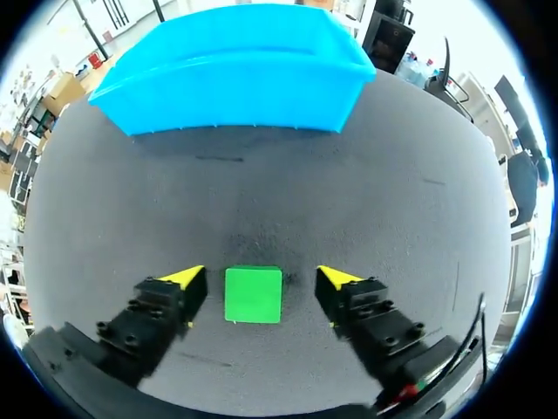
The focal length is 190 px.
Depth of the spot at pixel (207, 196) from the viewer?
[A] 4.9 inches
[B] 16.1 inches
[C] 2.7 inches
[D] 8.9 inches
[A] 4.9 inches
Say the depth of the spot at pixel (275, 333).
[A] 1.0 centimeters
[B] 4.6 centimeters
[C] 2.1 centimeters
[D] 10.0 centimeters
[D] 10.0 centimeters
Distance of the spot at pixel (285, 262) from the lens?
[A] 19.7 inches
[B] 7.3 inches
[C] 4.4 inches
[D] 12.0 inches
[C] 4.4 inches
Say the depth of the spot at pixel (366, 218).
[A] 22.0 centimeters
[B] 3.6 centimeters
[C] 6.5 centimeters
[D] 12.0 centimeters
[D] 12.0 centimeters
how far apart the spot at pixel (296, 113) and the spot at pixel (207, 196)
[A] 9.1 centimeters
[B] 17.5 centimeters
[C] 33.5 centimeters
[A] 9.1 centimeters
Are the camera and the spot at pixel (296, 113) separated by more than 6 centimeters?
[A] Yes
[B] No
[A] Yes
